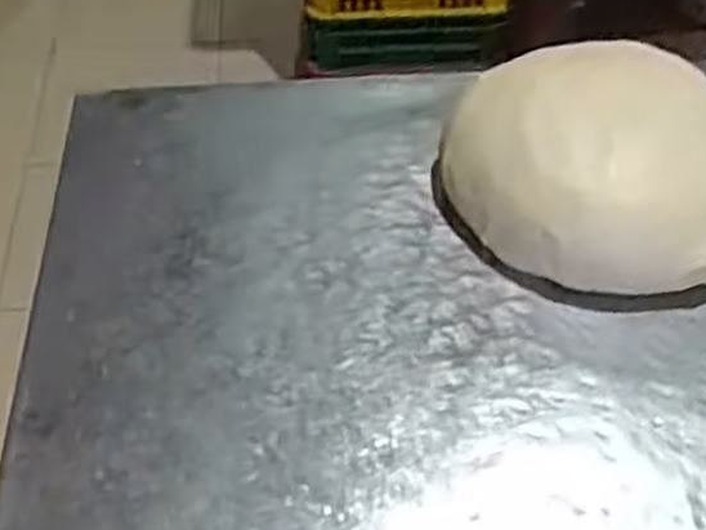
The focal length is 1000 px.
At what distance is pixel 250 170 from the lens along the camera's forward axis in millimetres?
818

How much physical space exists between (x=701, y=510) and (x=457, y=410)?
161 mm

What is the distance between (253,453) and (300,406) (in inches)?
1.79

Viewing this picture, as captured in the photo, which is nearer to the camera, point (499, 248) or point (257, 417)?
point (257, 417)

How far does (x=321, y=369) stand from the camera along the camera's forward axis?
68.2 centimetres

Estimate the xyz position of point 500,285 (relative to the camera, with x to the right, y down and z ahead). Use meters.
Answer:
(0.108, 0.015, 0.731)

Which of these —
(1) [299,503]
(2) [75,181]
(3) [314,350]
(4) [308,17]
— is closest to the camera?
(1) [299,503]

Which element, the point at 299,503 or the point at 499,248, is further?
the point at 499,248

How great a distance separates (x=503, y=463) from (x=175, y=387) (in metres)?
0.222

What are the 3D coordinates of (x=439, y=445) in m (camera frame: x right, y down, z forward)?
(0.056, 0.116, 0.645)

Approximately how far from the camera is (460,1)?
1858 millimetres

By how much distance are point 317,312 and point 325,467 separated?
125 millimetres

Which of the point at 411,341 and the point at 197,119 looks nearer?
the point at 411,341

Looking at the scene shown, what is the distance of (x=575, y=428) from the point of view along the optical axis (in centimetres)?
65.2

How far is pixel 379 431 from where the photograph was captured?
25.54 inches

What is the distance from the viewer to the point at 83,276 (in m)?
0.763

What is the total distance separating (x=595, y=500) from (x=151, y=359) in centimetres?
30.8

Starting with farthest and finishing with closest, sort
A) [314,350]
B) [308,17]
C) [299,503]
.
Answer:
[308,17] > [314,350] > [299,503]

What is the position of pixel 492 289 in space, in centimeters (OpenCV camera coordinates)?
(10.2, 1.8, 72.9)

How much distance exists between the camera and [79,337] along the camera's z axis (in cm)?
70.6

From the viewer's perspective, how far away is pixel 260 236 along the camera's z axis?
768 mm

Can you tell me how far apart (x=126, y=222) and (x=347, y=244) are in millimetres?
180

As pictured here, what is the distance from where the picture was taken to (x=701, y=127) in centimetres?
69.7
